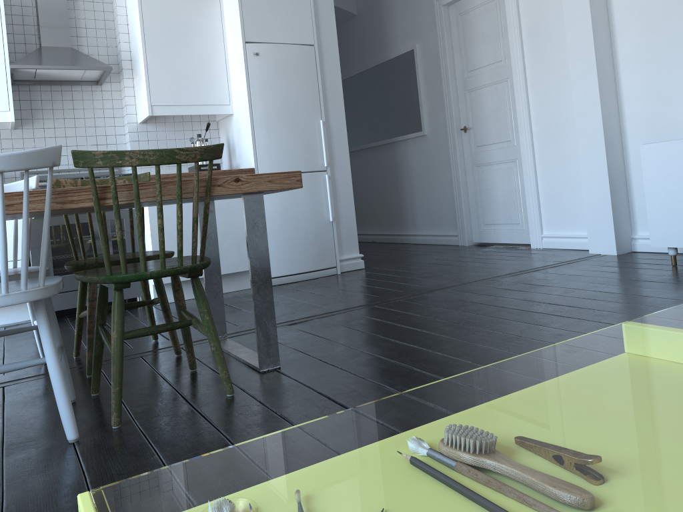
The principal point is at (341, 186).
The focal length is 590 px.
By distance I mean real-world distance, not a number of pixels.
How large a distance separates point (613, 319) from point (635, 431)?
6.82m

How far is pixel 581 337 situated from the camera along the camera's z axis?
6.23 metres

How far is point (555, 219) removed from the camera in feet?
15.7

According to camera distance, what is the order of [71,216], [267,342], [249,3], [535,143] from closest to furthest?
1. [267,342]
2. [71,216]
3. [249,3]
4. [535,143]

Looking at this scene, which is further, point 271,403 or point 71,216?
point 71,216

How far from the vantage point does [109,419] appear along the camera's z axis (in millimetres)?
1807

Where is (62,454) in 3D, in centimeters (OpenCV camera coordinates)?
(-75, 72, 158)

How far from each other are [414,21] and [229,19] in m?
2.35

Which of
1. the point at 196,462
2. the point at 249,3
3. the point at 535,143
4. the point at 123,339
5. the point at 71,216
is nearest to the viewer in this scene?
the point at 123,339

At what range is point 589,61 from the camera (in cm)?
417

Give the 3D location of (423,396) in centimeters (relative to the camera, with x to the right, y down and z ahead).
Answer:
(102, 262, 732)

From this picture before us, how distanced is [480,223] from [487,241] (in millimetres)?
187

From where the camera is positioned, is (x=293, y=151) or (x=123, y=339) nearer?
(x=123, y=339)

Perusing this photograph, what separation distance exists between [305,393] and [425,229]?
4.52m

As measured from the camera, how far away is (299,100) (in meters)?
4.50

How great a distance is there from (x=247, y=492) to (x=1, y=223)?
8100mm

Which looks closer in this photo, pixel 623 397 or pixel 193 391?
pixel 193 391

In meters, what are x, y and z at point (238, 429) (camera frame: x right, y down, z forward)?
(-0.29, 0.67, 1.63)

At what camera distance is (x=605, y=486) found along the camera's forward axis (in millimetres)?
8292

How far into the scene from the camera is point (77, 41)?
4547 millimetres

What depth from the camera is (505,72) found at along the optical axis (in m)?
5.18

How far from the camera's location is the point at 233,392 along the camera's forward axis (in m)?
1.92

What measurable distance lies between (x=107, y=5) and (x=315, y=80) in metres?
1.77
